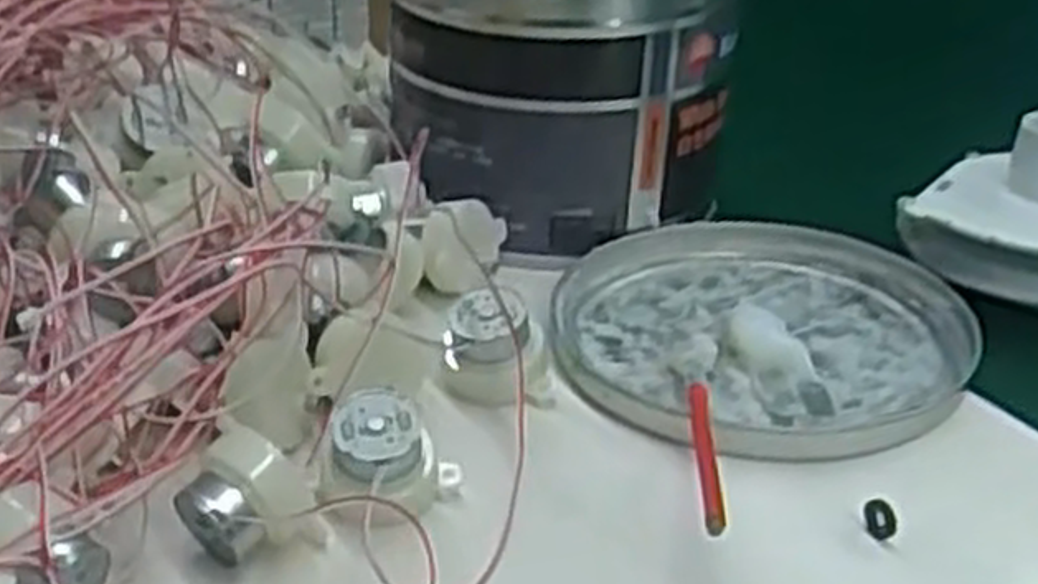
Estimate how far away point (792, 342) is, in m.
0.426
